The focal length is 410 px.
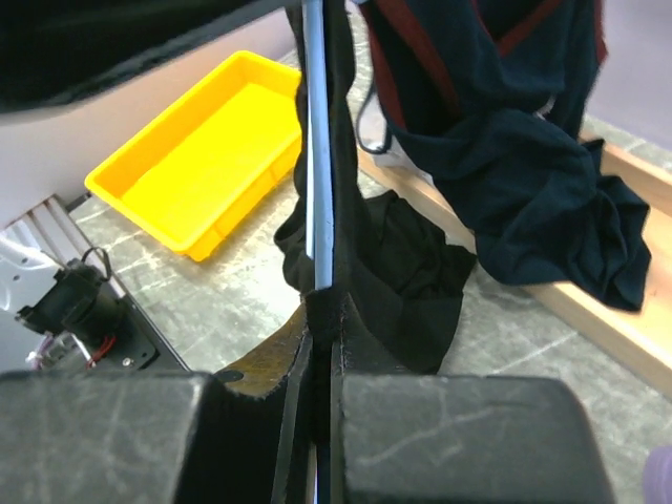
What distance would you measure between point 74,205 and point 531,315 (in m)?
0.755

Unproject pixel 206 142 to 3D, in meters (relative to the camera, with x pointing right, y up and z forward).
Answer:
(-0.247, 0.193, 0.735)

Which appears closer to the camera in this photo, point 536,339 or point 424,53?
point 424,53

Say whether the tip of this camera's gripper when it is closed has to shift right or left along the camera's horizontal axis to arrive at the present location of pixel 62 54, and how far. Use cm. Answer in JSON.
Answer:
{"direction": "left", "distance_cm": 4.0}

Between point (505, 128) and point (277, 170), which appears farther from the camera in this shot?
point (277, 170)

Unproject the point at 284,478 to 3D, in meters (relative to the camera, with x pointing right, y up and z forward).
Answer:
(-0.010, -0.037, 0.066)

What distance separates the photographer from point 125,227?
2.171ft

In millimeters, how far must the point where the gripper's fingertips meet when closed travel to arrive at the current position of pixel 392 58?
272

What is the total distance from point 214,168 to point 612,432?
662 mm

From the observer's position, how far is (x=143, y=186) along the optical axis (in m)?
0.699

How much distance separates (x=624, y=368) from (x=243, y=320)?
18.36 inches

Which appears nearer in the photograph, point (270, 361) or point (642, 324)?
point (270, 361)

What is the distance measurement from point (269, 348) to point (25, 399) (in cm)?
6.0

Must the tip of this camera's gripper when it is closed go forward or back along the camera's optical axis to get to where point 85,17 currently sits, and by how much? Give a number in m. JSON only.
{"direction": "back", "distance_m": 0.083}

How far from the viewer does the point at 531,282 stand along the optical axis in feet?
1.562

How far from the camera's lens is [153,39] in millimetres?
69

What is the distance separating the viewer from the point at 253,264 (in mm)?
597

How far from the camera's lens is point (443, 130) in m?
0.432

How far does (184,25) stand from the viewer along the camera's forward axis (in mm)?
69

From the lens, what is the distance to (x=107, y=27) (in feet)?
0.219

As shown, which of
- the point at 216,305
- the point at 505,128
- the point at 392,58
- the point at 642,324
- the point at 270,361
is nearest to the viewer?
the point at 270,361

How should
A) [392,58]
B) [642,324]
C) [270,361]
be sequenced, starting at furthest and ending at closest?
[642,324] → [392,58] → [270,361]

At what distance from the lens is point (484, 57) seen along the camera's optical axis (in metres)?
0.366

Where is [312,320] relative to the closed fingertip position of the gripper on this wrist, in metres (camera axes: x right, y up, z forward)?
(-0.003, 0.000, -0.041)

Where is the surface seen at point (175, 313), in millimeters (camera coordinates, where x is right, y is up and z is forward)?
(-235, -88, 572)

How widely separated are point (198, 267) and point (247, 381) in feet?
1.879

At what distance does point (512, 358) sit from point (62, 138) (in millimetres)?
760
